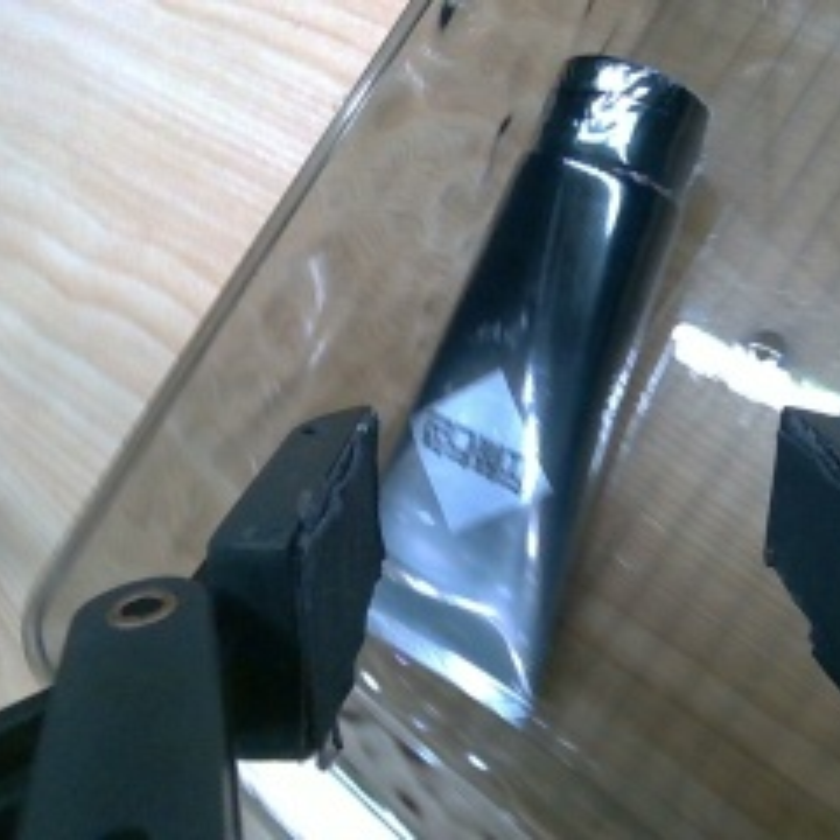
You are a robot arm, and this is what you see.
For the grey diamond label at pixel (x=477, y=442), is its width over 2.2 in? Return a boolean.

false

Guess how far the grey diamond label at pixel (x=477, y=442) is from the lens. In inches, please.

Depth: 7 in.

